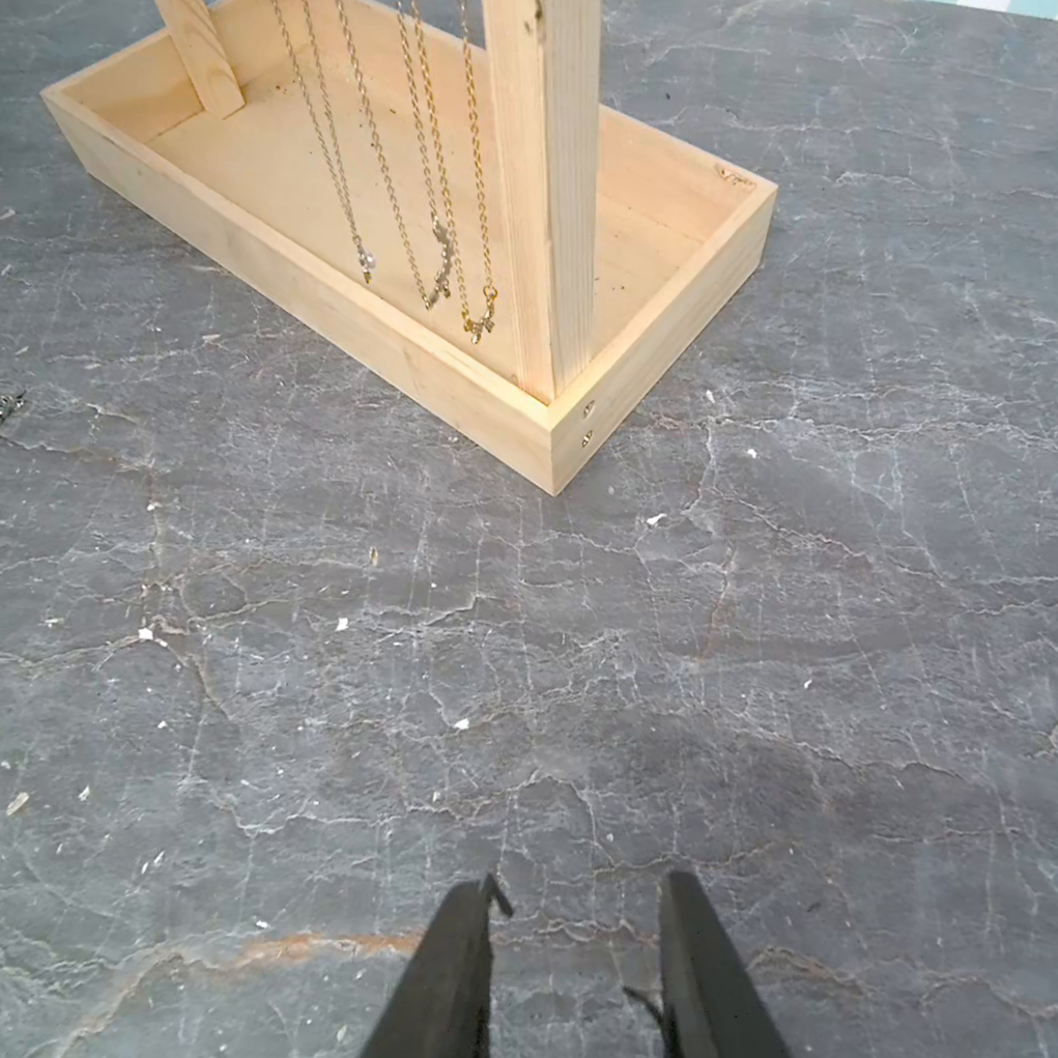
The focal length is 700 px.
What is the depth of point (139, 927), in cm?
19.1
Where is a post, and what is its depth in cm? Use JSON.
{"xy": [558, 6], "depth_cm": 15.1}
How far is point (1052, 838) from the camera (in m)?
0.20
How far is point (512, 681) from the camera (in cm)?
22.6
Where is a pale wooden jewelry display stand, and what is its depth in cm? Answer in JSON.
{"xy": [626, 218], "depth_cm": 33.4}
